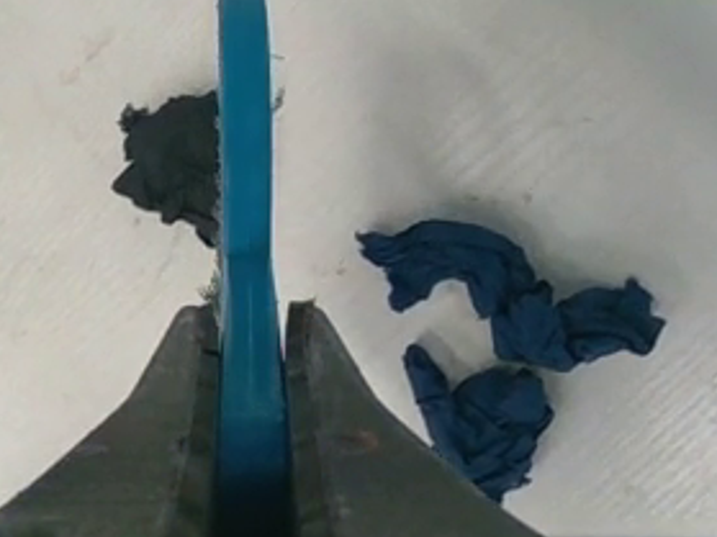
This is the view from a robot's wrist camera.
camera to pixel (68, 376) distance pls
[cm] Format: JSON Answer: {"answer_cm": 38.1}
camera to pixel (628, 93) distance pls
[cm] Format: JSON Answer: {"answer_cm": 33.4}
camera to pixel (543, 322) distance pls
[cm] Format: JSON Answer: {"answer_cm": 32.0}
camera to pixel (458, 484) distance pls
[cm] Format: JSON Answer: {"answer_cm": 8.8}
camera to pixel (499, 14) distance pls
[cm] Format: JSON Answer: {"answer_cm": 34.0}
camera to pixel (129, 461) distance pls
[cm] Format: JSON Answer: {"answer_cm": 8.9}
